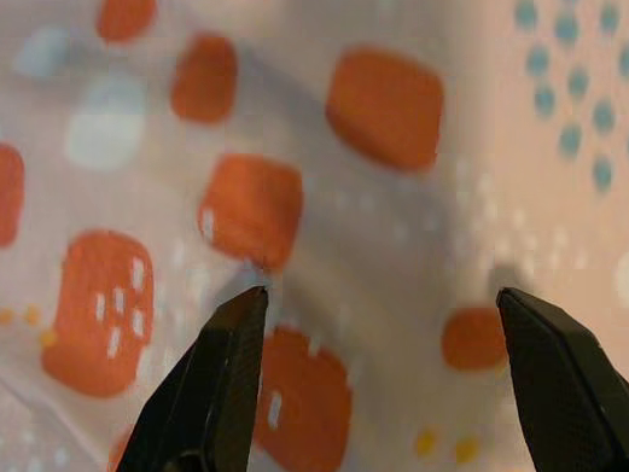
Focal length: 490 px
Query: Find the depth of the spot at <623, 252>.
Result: around 4.7 in
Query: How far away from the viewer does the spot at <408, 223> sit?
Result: around 4.6 in
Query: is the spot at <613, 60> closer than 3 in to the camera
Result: no
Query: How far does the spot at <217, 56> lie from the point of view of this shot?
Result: around 4.8 in
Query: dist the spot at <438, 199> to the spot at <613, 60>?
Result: around 2.2 in
